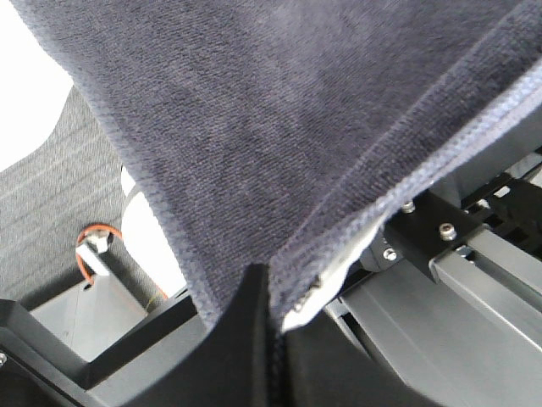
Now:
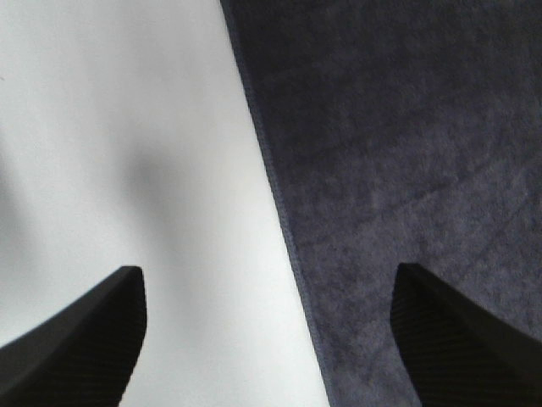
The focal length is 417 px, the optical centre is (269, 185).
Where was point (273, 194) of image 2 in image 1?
out of view
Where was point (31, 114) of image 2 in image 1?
out of view
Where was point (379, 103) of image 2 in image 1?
out of view
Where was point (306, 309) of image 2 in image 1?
out of view
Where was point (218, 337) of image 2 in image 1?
out of view
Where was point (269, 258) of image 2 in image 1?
out of view
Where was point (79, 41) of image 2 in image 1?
out of view
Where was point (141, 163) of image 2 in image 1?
out of view
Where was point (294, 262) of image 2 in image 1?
out of view
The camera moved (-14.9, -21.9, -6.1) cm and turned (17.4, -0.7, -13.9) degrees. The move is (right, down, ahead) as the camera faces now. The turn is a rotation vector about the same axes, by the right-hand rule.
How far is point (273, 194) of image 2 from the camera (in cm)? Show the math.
In image 1: out of view, so can't triangulate
Estimated depth ≈ 27.7 cm
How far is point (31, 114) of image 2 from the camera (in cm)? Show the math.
In image 1: out of view, so can't triangulate
Estimated depth ≈ 23.9 cm
